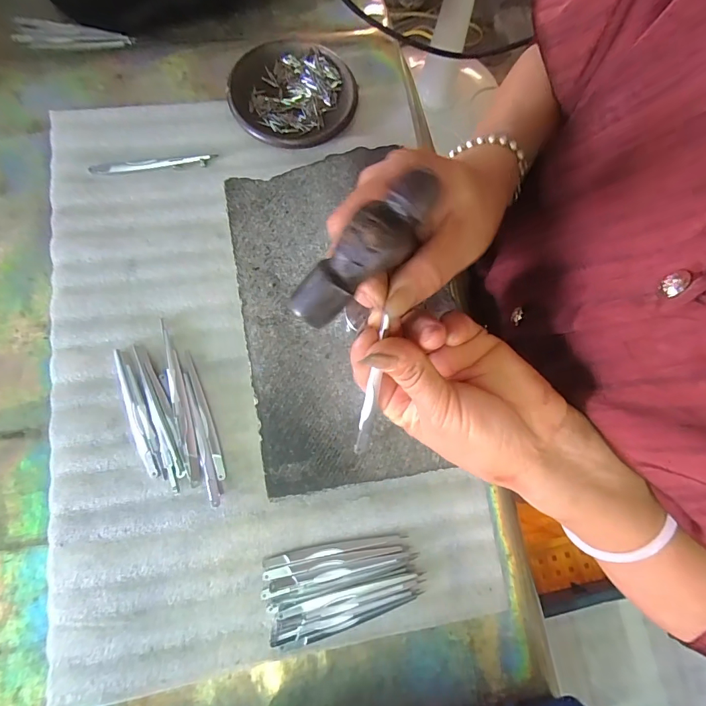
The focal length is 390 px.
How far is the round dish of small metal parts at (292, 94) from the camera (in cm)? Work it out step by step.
Edges: (227, 94), (358, 94)
Real size parallel to the image plane ≈ 12.1 cm
Size in the image = 358 - 227 = 131 px
Distance = focal length * real size / size in the image = 390 * 12.1 / 131 = 36.0 cm
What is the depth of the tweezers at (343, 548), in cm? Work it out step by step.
Edges: (262, 562), (407, 536)
Real size parallel to the image plane ≈ 11.0 cm
Size in the image = sqrt((407 - 262)^2 + (562 - 536)^2) = 147 px
Distance = focal length * real size / size in the image = 390 * 11.0 / 147 = 29.2 cm
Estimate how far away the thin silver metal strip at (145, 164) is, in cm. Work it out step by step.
Edges: (88, 170), (215, 158)
Real size parallel to the image plane ≈ 11.2 cm
Size in the image = sqrt((215 - 88)^2 + (170 - 158)^2) = 128 px
Distance = focal length * real size / size in the image = 390 * 11.2 / 128 = 34.1 cm
